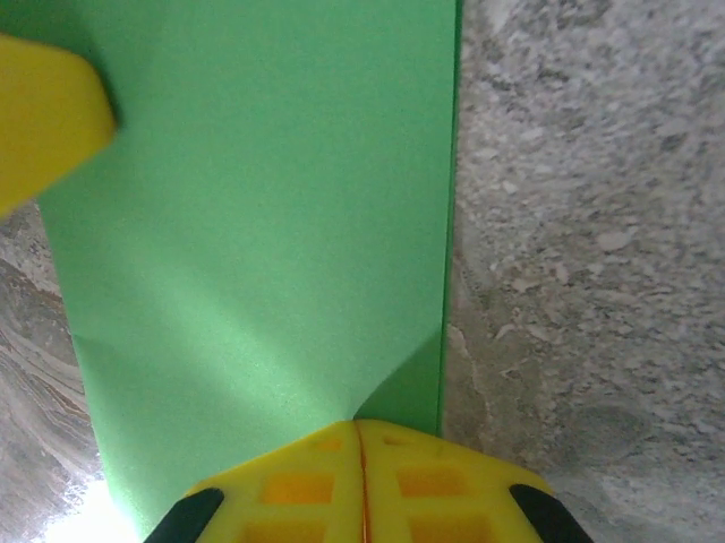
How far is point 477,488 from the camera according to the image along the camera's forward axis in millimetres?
63

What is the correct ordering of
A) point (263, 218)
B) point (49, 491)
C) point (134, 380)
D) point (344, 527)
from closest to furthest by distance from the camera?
1. point (344, 527)
2. point (263, 218)
3. point (134, 380)
4. point (49, 491)

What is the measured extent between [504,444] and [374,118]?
0.197 ft

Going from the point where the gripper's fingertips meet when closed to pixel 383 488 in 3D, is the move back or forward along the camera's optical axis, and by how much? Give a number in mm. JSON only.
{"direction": "back", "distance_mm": 30}

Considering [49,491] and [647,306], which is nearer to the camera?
[647,306]

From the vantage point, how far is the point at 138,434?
0.410 feet

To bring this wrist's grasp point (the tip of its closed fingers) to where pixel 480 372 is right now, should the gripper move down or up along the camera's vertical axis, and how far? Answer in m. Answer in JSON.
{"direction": "up", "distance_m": 0.018}

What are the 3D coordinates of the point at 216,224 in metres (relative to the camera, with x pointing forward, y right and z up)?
(0.082, -0.027, 0.009)

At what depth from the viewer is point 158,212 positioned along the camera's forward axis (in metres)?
0.087

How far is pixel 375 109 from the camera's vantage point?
0.206ft

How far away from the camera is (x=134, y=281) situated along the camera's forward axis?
9.8 cm

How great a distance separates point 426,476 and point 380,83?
61 millimetres

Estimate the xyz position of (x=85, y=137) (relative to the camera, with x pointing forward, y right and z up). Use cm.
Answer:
(7.7, -4.9, 2.4)

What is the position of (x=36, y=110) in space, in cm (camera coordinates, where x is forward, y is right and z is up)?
(6.9, -5.2, 2.6)

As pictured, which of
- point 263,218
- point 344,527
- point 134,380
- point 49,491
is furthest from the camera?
point 49,491

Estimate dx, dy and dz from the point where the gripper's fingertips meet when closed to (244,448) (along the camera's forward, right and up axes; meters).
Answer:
(0.015, -0.030, -0.008)

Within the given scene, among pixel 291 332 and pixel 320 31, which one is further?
pixel 291 332

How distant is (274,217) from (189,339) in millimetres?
41

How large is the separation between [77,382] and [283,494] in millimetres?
91

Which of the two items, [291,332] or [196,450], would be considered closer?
[291,332]

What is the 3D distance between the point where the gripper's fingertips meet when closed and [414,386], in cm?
2.1

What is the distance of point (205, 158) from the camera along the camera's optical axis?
7.7 centimetres

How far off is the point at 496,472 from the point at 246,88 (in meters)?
0.071

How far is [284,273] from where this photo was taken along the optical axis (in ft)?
0.264

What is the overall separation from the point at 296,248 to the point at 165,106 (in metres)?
0.033

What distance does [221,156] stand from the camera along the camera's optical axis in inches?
2.98

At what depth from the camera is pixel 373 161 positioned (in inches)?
2.59
